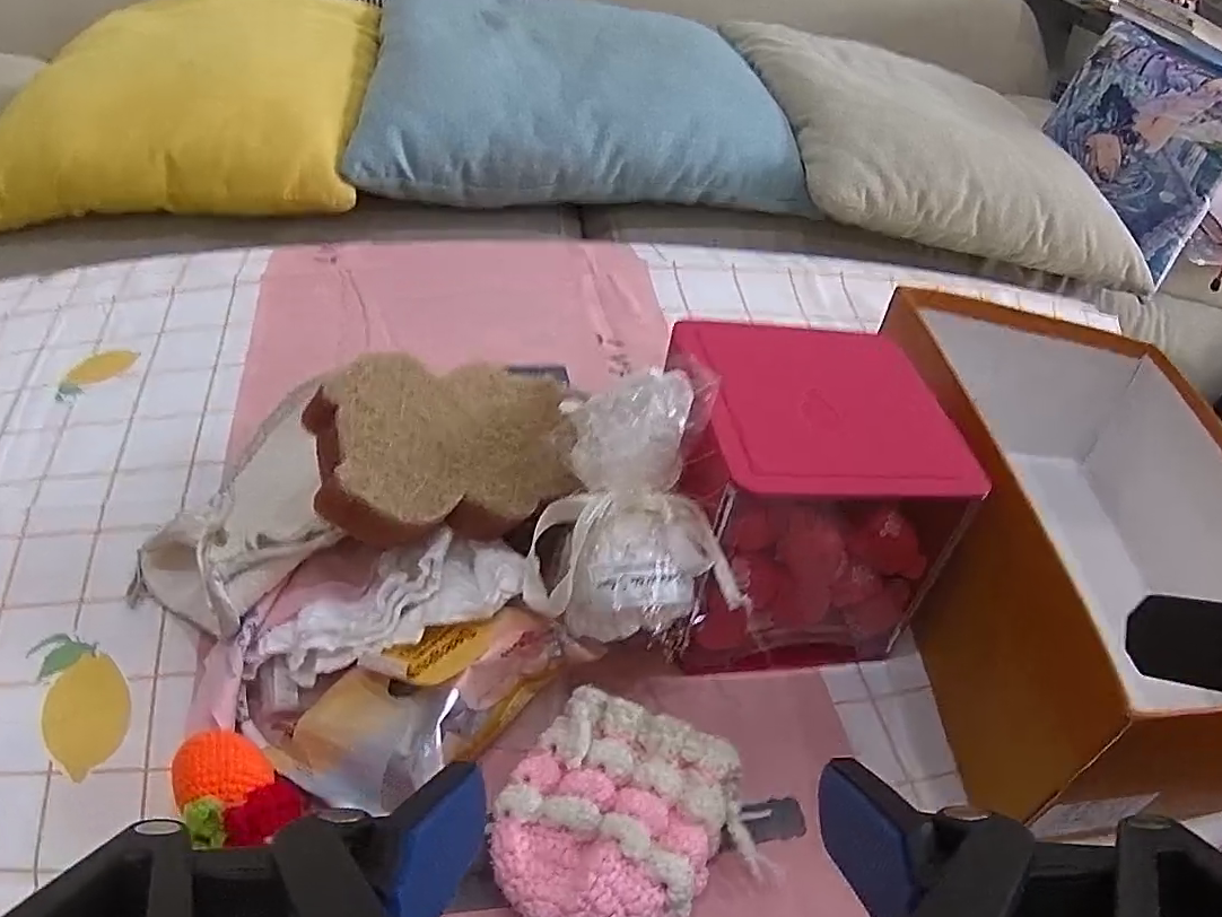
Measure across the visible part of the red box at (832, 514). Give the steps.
True size ≈ 16.1 cm
Endpoints: (824, 330), (839, 661)
Size in pixels = √((839 - 824)² + (661 - 330)²) = 331 px
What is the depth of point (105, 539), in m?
0.38
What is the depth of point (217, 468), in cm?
42.9
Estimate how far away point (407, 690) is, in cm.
31.6
